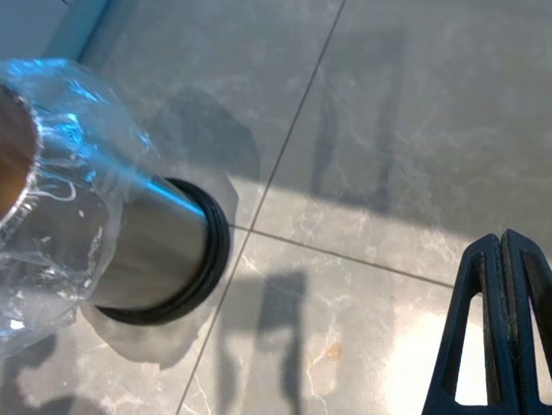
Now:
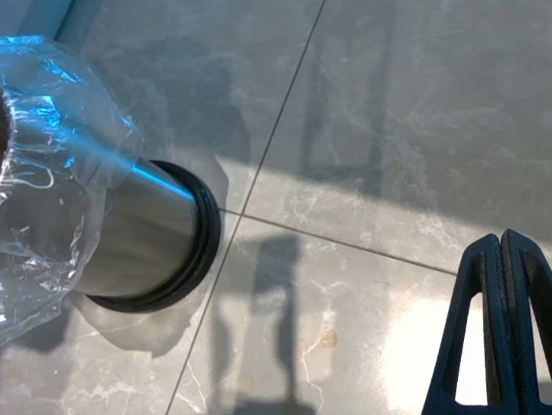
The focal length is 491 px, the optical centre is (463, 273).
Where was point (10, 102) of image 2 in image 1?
[37, 119]
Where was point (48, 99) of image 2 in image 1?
[72, 116]
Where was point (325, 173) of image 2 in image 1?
[332, 190]
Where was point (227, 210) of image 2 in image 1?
[236, 226]
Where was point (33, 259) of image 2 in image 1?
[52, 269]
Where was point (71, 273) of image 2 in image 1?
[87, 282]
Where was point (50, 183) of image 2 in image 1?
[71, 196]
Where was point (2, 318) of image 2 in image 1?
[21, 324]
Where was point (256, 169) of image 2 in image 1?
[265, 186]
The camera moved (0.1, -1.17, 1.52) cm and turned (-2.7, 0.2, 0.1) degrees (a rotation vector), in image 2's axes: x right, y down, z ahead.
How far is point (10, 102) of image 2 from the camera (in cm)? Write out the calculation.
Same point in image 1: (37, 119)
Lens distortion: too large to triangulate
Depth by eye ≈ 43.1 cm
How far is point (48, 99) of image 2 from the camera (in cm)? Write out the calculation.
Same point in image 1: (72, 116)
Lens distortion: too large to triangulate
Depth by eye ≈ 45.7 cm
